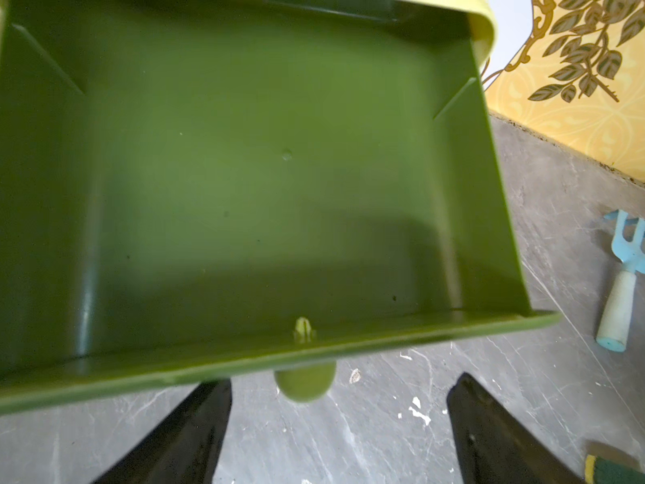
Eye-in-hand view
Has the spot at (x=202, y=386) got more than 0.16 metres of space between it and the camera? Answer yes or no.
no
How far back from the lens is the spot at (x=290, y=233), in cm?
Depth: 13.3 centimetres.
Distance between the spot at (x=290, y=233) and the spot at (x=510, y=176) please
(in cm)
About 40.5 centimetres, straight-line.
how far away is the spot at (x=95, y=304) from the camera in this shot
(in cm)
Approximately 11.7 centimetres.
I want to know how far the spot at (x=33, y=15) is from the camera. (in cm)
10.1 centimetres from the camera.
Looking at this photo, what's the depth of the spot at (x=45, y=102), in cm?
Its depth is about 10.6 centimetres.
